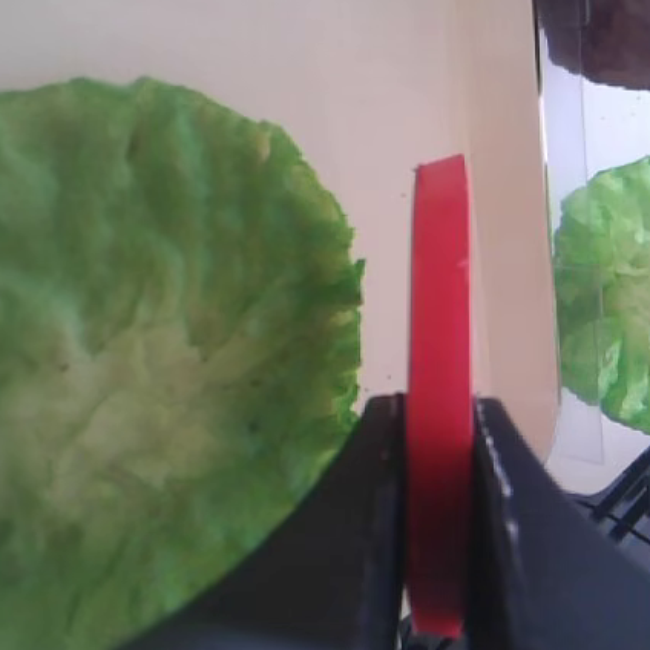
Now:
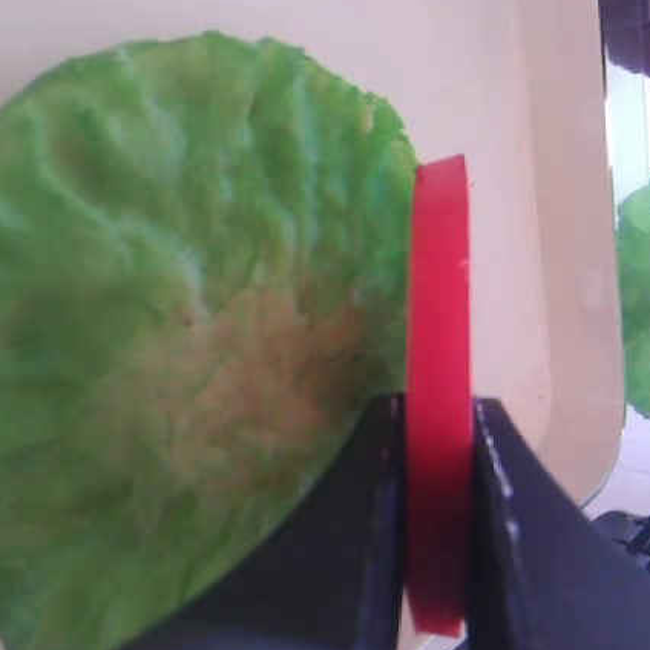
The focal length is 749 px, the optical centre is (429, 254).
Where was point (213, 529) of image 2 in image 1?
[101, 559]
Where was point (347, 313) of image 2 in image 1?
[244, 341]
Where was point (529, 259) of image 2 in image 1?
hidden
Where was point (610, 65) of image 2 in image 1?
[548, 62]
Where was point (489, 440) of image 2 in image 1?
on the gripper
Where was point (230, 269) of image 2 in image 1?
[112, 309]
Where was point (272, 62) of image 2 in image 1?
[148, 101]
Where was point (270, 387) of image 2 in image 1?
[160, 419]
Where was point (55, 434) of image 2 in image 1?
out of view
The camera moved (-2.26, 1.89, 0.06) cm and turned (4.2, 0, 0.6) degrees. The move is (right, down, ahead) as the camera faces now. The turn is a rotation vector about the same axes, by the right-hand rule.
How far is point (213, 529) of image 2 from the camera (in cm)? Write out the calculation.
Match in image 1: (101, 559)
Lens distortion: small
Corrected for the turn = (101, 559) rotated by (-4.2, 0, -0.6) degrees = (94, 629)
Disparity in x = 94 − 213 = -119 px
Pixels from centre = 94 − 429 = -335 px
Depth = (focal length × move right − pixels from centre × move ahead) ÷ disparity = (749 × (-2.26) − (-335) × 0.06) ÷ (-119) = (-1692.74 − (-20.1)) ÷ (-119) = -1672.64 ÷ (-119) = 14.1 cm
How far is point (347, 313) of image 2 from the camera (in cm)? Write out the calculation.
Match in image 1: (244, 341)
Lens distortion: small
Corrected for the turn = (244, 341) rotated by (-4.2, 0, -0.6) degrees = (243, 399)
Disparity in x = 243 − 347 = -104 px
Pixels from centre = 243 − 429 = -186 px
Depth = (focal length × move right − pixels from centre × move ahead) ÷ disparity = (749 × (-2.26) − (-186) × 0.06) ÷ (-104) = (-1692.74 − (-11.16)) ÷ (-104) = -1681.58 ÷ (-104) = 16.2 cm
